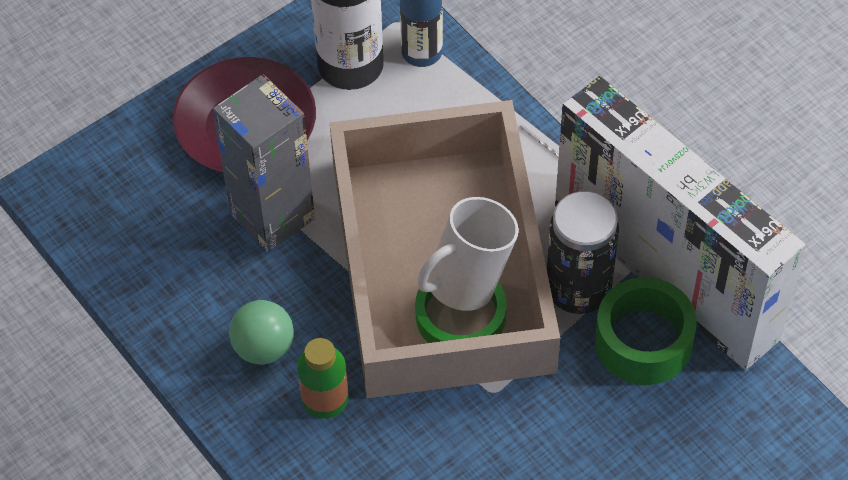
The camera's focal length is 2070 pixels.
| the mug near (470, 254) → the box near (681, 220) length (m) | 0.2 |
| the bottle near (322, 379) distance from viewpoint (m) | 2.1 |
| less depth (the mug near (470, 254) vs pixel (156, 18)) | mug near (470, 254) |
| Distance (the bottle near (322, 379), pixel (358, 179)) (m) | 0.3 |
